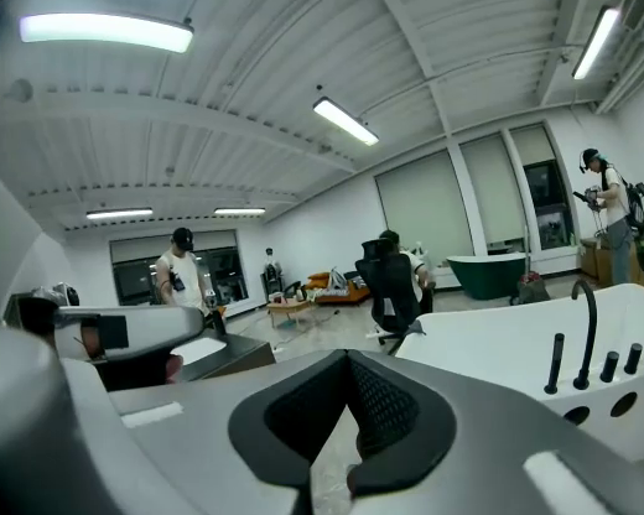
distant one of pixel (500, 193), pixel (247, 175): Pixel (247, 175)
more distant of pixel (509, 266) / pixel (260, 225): Pixel (260, 225)
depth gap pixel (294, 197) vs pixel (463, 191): 7 ft
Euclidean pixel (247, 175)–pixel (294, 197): 5 ft
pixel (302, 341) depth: 8 ft
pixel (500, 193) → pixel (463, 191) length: 2 ft
